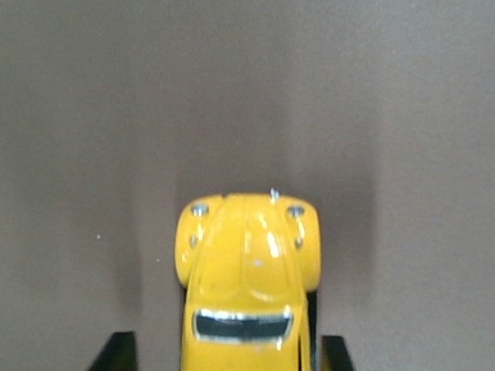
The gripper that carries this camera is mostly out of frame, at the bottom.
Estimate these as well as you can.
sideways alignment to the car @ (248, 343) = right by 0.6 cm
